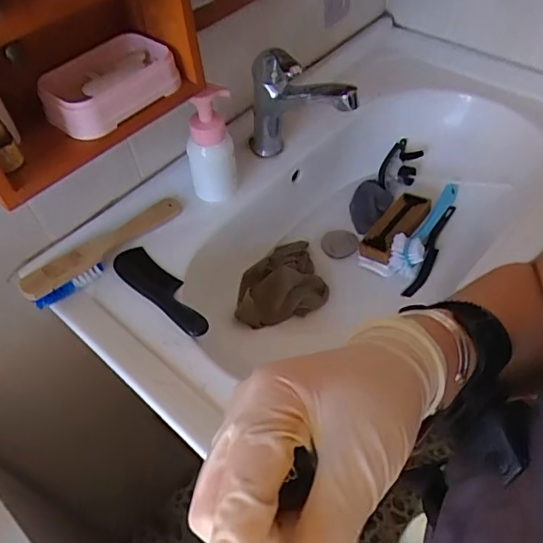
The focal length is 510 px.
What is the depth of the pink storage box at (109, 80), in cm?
53.2
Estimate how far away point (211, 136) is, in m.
0.672
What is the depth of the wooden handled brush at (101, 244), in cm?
67.7
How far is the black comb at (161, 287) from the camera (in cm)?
64.3
